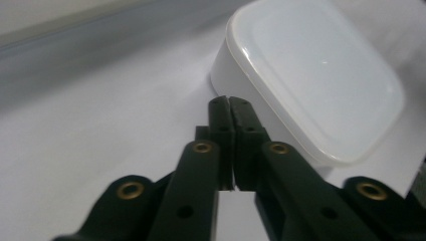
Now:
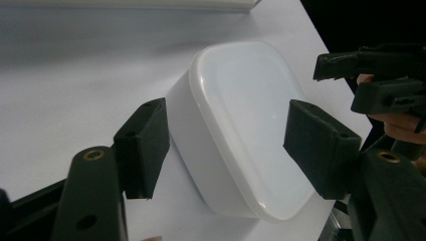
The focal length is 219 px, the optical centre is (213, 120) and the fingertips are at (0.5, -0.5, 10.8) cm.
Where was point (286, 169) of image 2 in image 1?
[350, 113]
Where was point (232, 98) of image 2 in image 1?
[275, 55]
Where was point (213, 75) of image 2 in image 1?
[251, 37]
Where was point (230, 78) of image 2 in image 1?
[269, 35]
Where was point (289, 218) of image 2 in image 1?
[357, 159]
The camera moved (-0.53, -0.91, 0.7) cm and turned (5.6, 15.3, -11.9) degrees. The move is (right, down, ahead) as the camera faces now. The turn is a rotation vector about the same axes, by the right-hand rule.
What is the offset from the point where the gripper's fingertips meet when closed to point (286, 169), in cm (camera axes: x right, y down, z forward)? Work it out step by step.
Same point in image 1: (350, 113)
Lens distortion: small, but there's too little parallax to triangulate reliably
Estimated depth ≈ 15.2 cm
Right of the camera = (x − centre x) × depth / focal length = (286 − 213) × 15.2 / 219 = 5.1 cm
Down from the camera = (y − centre y) × depth / focal length = (169 − 120) × 15.2 / 219 = 3.4 cm
Offset = (right, down, depth) − fingertips = (5.1, 3.4, 15.2) − (0.5, -0.5, 10.8) = (4.6, 3.9, 4.4) cm
Between the fingers? no
